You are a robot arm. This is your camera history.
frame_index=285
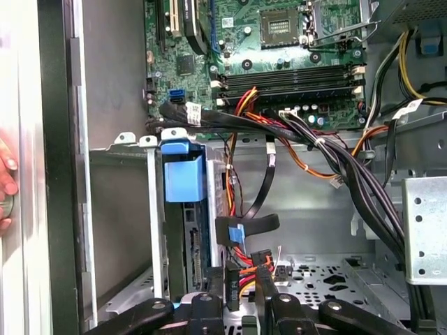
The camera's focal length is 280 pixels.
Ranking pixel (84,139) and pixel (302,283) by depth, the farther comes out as pixel (302,283).
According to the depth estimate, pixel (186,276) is 18.4 cm from the camera.
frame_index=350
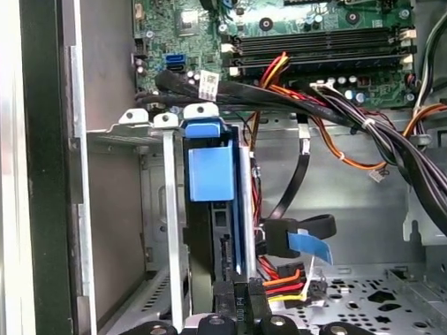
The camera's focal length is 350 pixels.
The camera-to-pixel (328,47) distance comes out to 29.6 cm.
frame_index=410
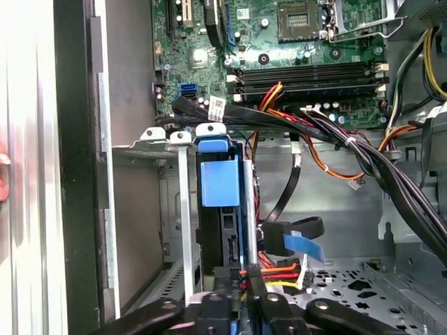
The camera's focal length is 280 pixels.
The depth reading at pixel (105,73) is 15.4 cm.
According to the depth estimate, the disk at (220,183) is 15.9 cm from the camera.
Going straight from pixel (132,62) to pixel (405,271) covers 32.6 cm.
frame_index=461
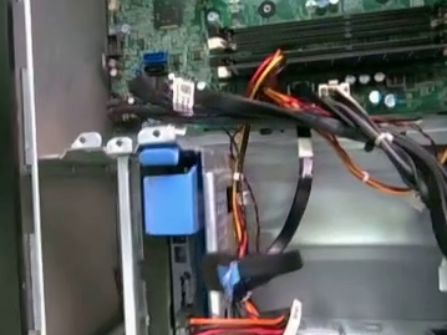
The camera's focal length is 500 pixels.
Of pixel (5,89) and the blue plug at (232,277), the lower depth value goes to the blue plug at (232,277).
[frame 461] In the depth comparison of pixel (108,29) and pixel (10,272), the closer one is pixel (10,272).
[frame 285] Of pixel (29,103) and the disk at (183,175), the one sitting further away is pixel (29,103).
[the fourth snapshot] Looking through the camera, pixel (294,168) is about 36.6 cm away.
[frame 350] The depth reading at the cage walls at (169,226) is 17.8 cm.
